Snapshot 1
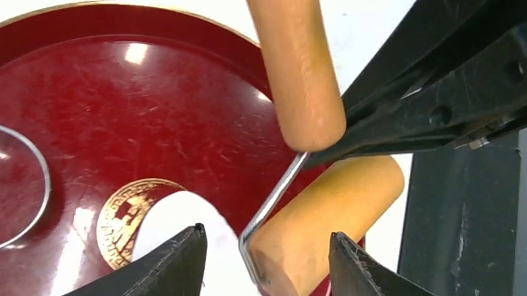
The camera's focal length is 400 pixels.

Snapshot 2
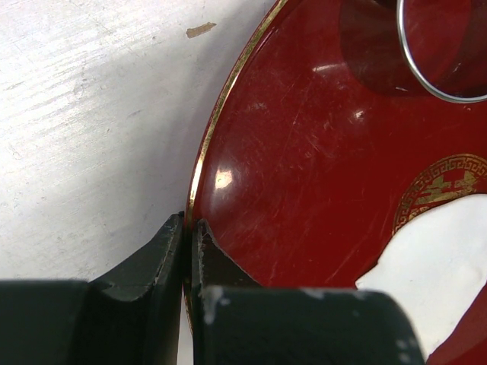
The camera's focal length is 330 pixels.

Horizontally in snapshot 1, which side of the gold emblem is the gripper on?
right
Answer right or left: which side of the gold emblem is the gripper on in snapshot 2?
left
